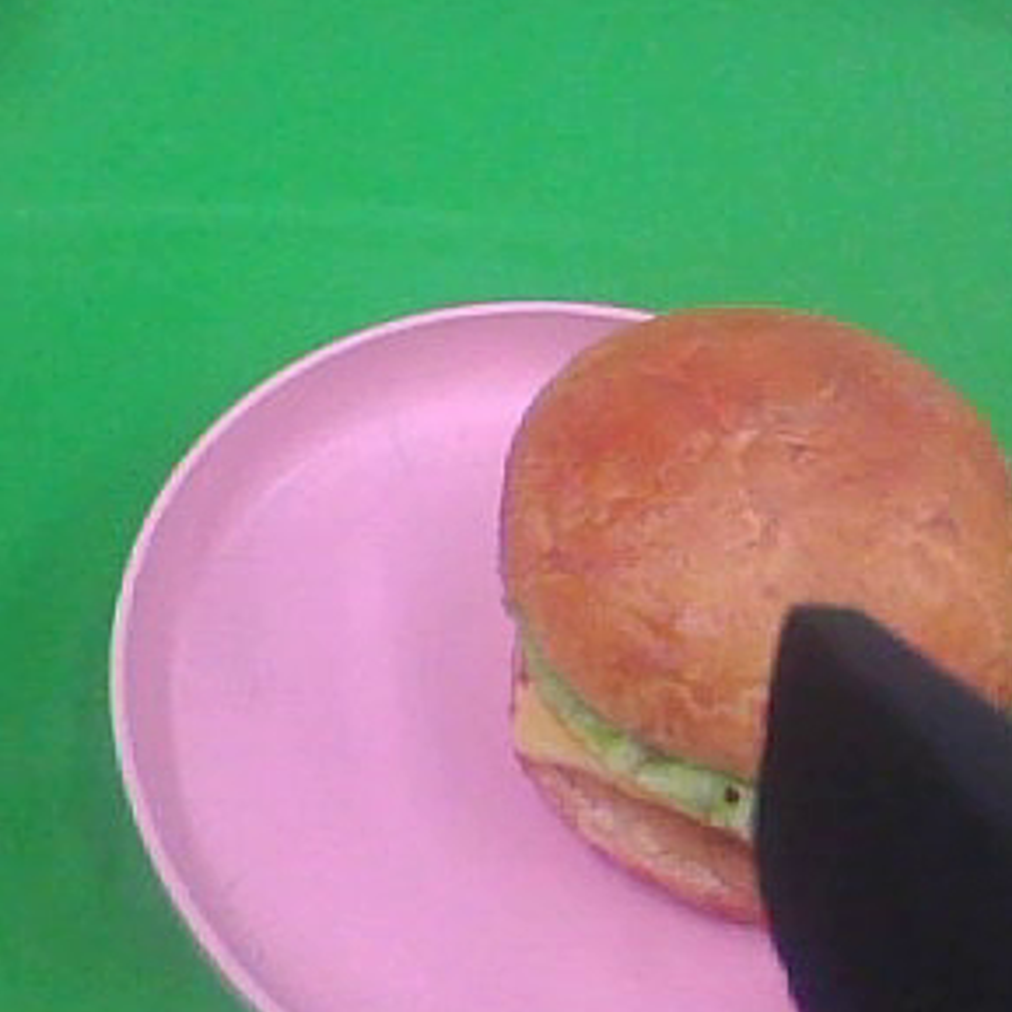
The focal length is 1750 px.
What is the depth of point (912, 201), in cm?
52.7
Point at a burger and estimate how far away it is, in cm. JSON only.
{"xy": [751, 530], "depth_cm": 32.2}
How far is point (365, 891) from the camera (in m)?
0.363
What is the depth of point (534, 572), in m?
0.343
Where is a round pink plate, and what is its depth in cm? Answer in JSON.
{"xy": [309, 705], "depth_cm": 39.3}
